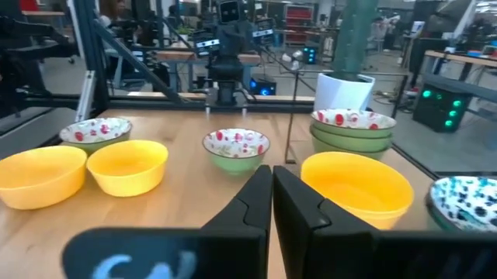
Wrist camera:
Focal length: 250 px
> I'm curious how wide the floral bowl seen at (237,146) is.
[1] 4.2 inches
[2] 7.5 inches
[1] 4.2 inches
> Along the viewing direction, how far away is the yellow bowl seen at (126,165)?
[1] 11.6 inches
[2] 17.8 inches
[2] 17.8 inches
